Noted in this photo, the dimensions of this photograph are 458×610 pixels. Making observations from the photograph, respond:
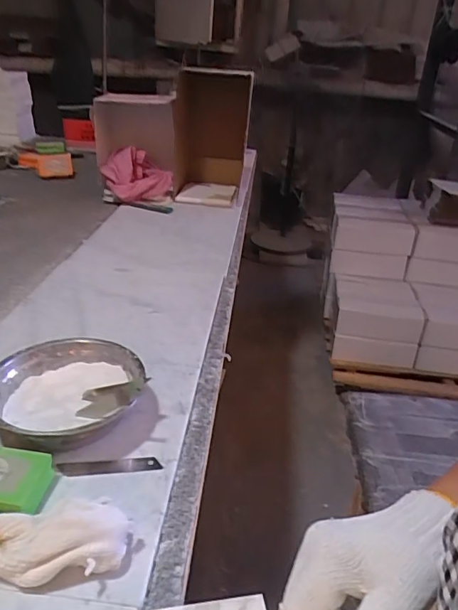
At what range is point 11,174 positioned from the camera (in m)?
1.44

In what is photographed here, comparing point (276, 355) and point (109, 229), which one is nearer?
point (109, 229)

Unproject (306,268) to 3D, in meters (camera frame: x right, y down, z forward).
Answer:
(0.446, -0.211, 2.816)

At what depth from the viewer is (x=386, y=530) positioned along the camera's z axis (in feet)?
1.02

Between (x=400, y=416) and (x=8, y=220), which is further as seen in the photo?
(x=8, y=220)

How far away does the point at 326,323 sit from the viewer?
82.12 inches

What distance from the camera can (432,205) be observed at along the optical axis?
6.699 ft

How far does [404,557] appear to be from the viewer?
0.29m

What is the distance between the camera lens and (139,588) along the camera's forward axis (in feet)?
1.25

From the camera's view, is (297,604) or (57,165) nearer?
(297,604)

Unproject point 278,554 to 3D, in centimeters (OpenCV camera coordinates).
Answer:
(12.4, 62.6, 122.5)

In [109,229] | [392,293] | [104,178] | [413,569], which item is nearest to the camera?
[413,569]

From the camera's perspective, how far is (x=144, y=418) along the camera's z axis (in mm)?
546

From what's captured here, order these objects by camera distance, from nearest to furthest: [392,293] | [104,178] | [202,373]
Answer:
[202,373] → [104,178] → [392,293]

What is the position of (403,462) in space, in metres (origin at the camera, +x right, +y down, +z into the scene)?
(0.246, 0.222, 0.686)

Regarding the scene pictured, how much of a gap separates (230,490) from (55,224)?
82.8 cm

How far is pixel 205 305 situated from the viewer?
0.79m

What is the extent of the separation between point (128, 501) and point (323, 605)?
0.729 ft

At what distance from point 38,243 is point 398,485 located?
2.678 feet

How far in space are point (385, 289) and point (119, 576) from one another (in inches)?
70.23

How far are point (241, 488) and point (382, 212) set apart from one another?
1.32 metres

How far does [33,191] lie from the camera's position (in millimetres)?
1290

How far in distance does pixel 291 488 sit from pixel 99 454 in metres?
1.04
